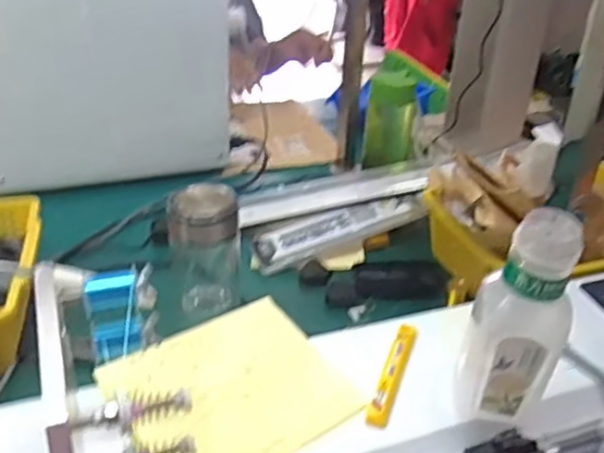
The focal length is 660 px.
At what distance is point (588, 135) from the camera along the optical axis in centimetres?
54.6

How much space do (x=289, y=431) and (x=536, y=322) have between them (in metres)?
0.181

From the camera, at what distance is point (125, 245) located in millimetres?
866

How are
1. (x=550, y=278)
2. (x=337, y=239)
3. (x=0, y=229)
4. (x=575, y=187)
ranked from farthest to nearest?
1. (x=337, y=239)
2. (x=0, y=229)
3. (x=575, y=187)
4. (x=550, y=278)

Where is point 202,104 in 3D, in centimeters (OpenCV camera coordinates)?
(-14.9, -18.3, 98.6)

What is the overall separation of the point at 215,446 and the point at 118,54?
64.5 cm

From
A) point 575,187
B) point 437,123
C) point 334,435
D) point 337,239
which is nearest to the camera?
point 334,435

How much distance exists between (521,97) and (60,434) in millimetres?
822

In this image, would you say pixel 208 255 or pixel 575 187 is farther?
pixel 208 255

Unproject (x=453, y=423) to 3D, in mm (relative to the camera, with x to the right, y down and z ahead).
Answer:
(108, 141, 464)

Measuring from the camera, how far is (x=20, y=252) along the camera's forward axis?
70.0 cm

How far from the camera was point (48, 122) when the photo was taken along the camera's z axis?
0.924m

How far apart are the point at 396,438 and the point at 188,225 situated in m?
0.288

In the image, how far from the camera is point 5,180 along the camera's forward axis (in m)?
0.933

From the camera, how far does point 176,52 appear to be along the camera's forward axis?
937 millimetres

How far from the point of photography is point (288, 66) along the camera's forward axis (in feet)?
4.422

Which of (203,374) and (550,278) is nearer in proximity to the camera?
(550,278)

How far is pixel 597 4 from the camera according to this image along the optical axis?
0.510m

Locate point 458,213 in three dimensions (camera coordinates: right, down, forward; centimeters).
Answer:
(18.4, -1.6, 76.4)

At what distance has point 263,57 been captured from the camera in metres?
1.355

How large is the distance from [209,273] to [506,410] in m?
0.352

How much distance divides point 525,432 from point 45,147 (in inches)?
29.54

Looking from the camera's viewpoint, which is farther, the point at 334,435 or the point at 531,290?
the point at 334,435
